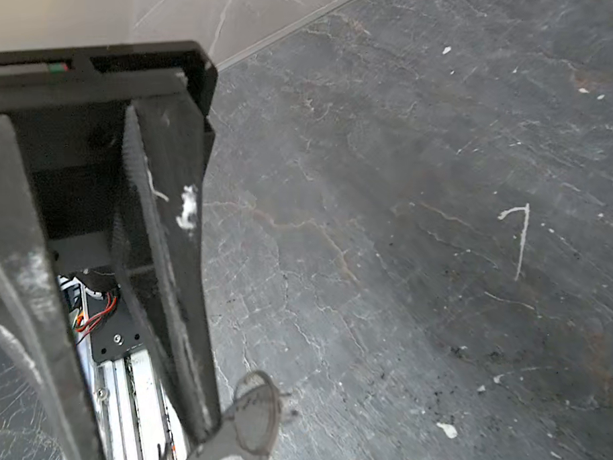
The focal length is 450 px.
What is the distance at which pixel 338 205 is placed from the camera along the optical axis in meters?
0.49

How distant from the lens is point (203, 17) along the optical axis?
2.154 feet

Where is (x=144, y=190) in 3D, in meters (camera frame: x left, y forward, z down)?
(0.042, 0.112, -0.010)

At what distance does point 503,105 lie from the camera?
1.713 feet

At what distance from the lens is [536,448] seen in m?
0.37

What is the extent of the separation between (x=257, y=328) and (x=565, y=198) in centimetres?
27.5

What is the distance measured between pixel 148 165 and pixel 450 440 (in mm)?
337

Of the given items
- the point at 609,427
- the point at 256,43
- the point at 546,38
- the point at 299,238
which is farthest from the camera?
the point at 256,43

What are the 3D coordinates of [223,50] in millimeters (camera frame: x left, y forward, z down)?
(131, 707, -263)

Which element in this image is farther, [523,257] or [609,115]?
[609,115]

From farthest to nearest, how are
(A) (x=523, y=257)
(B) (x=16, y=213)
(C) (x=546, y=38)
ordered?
(C) (x=546, y=38) > (A) (x=523, y=257) > (B) (x=16, y=213)

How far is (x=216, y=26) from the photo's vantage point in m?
0.68

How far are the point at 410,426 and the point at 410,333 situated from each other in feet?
0.23

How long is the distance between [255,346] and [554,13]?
1.462ft

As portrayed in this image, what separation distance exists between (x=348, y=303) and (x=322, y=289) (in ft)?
0.09

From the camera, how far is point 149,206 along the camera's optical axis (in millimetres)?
109

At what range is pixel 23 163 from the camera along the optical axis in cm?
9.2

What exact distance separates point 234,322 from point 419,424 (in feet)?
0.56

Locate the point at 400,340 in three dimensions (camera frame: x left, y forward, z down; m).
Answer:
(-0.071, 0.414, 0.087)

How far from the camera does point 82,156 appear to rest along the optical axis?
11.7 cm

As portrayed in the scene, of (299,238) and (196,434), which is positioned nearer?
(196,434)

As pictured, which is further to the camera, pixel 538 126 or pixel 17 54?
pixel 538 126

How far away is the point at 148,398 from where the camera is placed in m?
0.41
